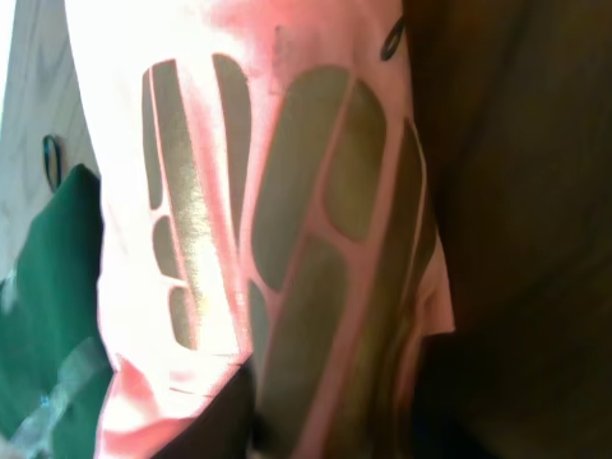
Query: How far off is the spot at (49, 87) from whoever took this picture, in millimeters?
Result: Maybe 275 millimeters.
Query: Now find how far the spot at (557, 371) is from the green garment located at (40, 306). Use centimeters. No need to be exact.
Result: About 19 centimeters, straight-line.
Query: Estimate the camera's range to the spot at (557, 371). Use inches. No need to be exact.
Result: About 3 inches from the camera.
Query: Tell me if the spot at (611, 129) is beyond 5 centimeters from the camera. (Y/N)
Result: Y
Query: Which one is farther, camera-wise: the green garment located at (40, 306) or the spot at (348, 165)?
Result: It would be the green garment located at (40, 306).
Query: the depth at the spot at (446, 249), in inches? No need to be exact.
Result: Approximately 3 inches.
